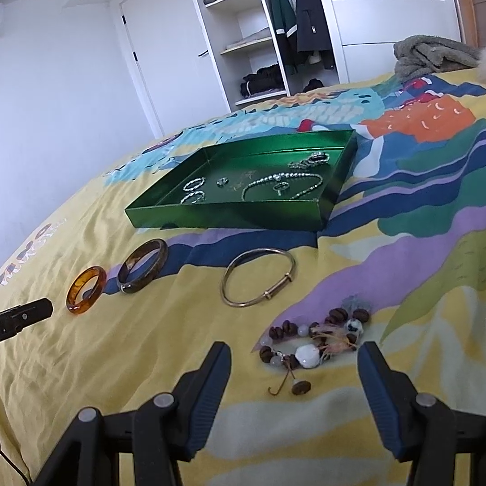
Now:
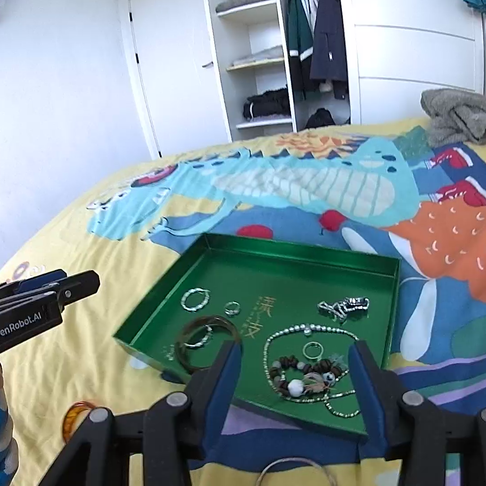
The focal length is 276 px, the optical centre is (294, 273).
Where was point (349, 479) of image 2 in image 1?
[308, 256]
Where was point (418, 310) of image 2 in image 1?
[369, 154]
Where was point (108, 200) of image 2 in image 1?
[122, 166]
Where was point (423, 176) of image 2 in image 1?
[391, 100]
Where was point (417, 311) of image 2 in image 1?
[368, 154]
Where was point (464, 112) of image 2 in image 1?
[423, 48]
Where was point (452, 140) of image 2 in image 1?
[418, 73]
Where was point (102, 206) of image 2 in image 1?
[117, 170]
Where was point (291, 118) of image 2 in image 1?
[285, 90]
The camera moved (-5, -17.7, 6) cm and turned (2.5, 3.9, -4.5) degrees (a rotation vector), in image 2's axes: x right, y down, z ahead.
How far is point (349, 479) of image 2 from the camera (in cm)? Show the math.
In image 1: (308, 256)
Lens distortion: too large to triangulate
Estimated depth ≈ 18.0 cm
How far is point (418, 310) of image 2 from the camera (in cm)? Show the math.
In image 1: (369, 154)
Lens distortion: too large to triangulate
Estimated depth ≈ 28.3 cm
